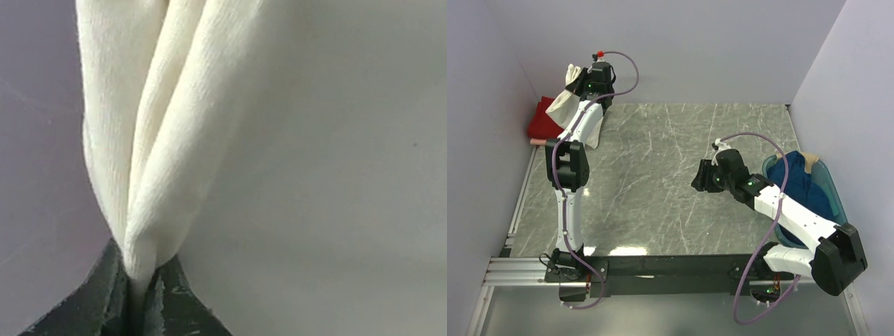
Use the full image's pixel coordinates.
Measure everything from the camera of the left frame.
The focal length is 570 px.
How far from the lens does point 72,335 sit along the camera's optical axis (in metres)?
0.083

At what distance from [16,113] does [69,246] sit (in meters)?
0.101

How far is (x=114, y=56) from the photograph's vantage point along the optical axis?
118mm

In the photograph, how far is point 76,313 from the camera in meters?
0.092

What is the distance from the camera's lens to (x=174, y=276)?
0.114 m

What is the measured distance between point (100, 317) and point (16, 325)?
32.9cm

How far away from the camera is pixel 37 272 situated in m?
0.382

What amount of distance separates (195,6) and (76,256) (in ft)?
1.021

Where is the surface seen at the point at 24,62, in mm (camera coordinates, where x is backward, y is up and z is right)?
(-342, 65, -122)

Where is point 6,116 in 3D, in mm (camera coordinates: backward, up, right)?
(-344, 32, -134)

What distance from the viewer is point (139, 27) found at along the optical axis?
11.8cm

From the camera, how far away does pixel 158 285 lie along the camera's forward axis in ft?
0.359

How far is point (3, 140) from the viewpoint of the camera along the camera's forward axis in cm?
34.7
